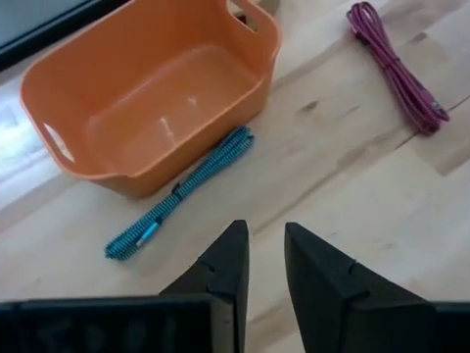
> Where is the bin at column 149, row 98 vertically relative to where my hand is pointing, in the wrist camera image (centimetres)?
2.1 cm up in the tool frame.
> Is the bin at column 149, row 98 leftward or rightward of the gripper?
Left, as far as I can tell.
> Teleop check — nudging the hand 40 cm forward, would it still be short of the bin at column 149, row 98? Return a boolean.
false
